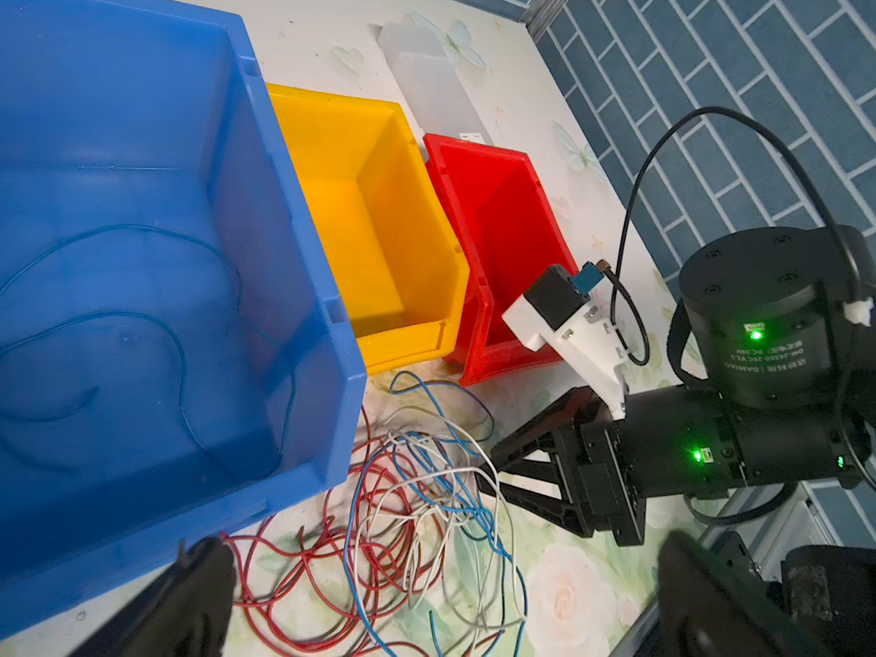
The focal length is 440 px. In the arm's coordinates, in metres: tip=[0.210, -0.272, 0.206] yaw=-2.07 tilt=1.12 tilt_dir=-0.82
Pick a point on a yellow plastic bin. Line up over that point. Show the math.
Yellow plastic bin: at (393, 250)
Where the gripper would land: (243, 566)
Offset right in the picture ≈ 0.064 m
Offset up in the picture ≈ 0.205 m
Picture right, in the arm's axes = (cos(yaw), sin(yaw)) = (cos(-2.07), sin(-2.07)) = (-0.479, -0.878)
Picture up, in the arm's axes = (-sin(yaw), cos(yaw)) = (0.878, -0.479)
Move = offset right * picture right + offset up * picture up = 0.064 * (-0.479, -0.878) + 0.205 * (0.878, -0.479) = (0.149, -0.154) m
New position = tip + move = (0.210, -0.272) + (0.149, -0.154) = (0.359, -0.426) m
Distance to move = sqrt(0.149^2 + (-0.154)^2) = 0.214 m
Lined up to begin with (within 0.02 m)? 0.214 >= 0.02, so no
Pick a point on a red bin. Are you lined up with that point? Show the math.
Red bin: at (485, 181)
Where the gripper would land: (243, 566)
Offset right in the picture ≈ 0.138 m
Offset up in the picture ≈ 0.290 m
Picture right, in the arm's axes = (cos(yaw), sin(yaw)) = (cos(-2.07), sin(-2.07)) = (-0.479, -0.878)
Picture up, in the arm's axes = (-sin(yaw), cos(yaw)) = (0.878, -0.479)
Move = offset right * picture right + offset up * picture up = 0.138 * (-0.479, -0.878) + 0.290 * (0.878, -0.479) = (0.189, -0.260) m
New position = tip + move = (0.210, -0.272) + (0.189, -0.260) = (0.399, -0.532) m
Distance to move = sqrt(0.189^2 + (-0.260)^2) = 0.321 m
Lined up (within 0.02 m)? 0.321 >= 0.02, so no
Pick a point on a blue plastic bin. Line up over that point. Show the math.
Blue plastic bin: at (43, 110)
Where the gripper would land: (243, 566)
Offset right in the picture ≈ -0.151 m
Offset up in the picture ≈ 0.187 m
Picture right, in the arm's axes = (cos(yaw), sin(yaw)) = (cos(-2.07), sin(-2.07)) = (-0.479, -0.878)
Picture up, in the arm's axes = (-sin(yaw), cos(yaw)) = (0.878, -0.479)
Move = offset right * picture right + offset up * picture up = -0.151 * (-0.479, -0.878) + 0.187 * (0.878, -0.479) = (0.237, 0.043) m
New position = tip + move = (0.210, -0.272) + (0.237, 0.043) = (0.447, -0.229) m
Distance to move = sqrt(0.237^2 + 0.043^2) = 0.241 m
Lined up to begin with (within 0.02 m)? 0.241 >= 0.02, so no
